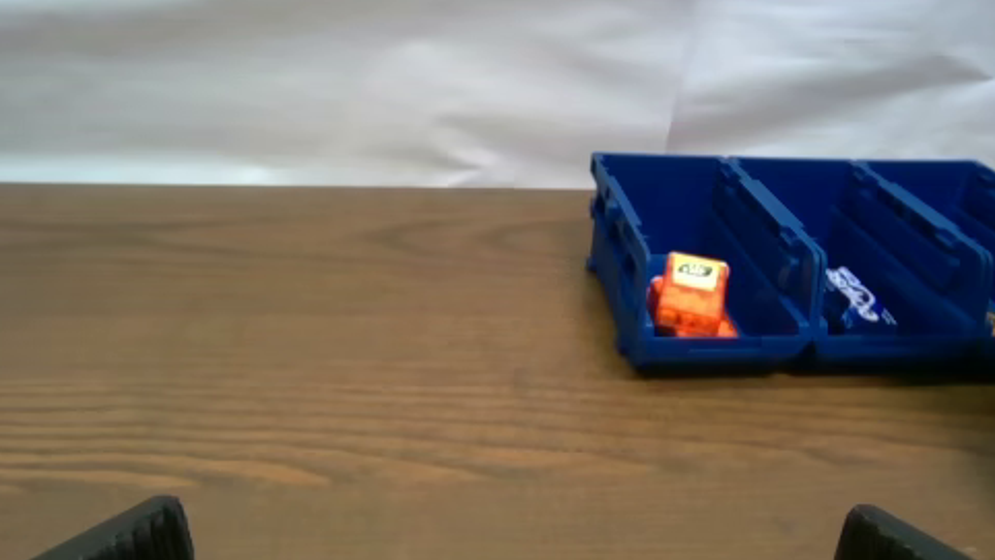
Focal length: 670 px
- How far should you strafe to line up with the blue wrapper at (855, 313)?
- 7.7 inches to the right or so.
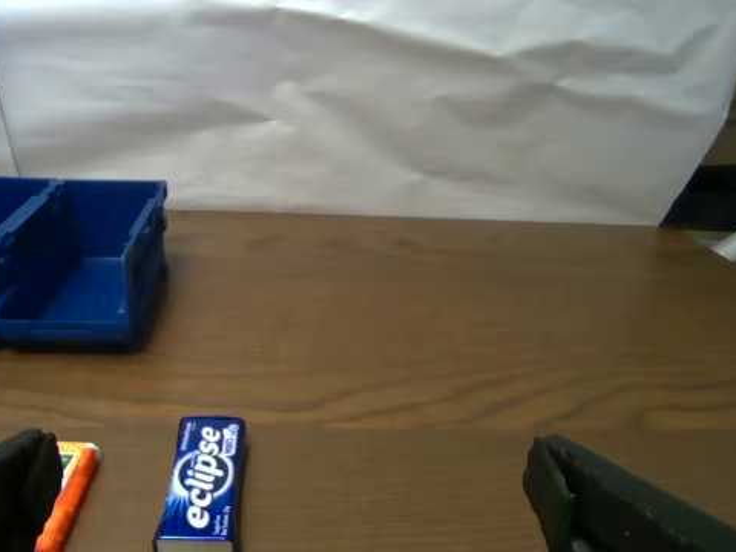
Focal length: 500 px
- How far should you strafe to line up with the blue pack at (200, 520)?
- 1.9 inches to the left or so.
